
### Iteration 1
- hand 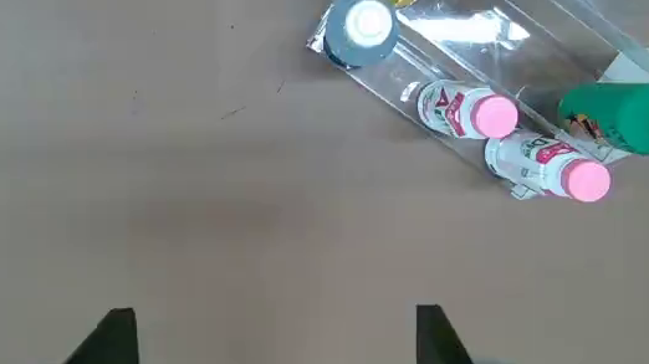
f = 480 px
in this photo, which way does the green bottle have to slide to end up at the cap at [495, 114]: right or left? left

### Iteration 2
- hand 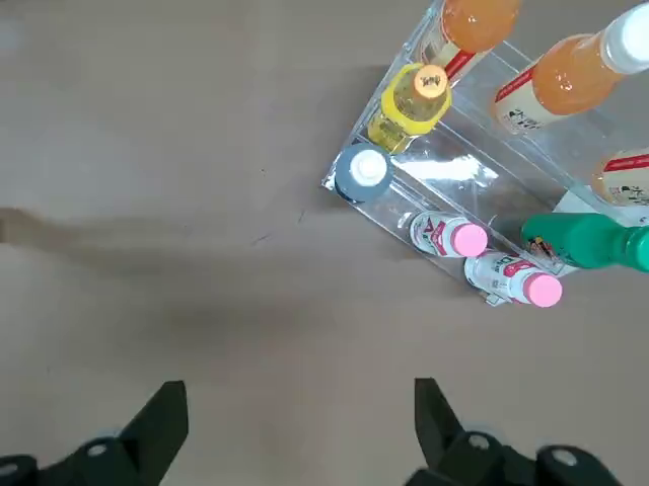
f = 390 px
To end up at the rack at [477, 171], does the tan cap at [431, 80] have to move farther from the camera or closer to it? farther
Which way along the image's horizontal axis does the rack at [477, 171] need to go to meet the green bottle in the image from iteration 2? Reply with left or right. right
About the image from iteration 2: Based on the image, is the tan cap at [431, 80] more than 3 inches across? No.
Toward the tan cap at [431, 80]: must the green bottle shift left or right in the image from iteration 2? left
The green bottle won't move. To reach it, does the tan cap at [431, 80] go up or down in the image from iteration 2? down
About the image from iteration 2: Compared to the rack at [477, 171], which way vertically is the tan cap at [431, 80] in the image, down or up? up
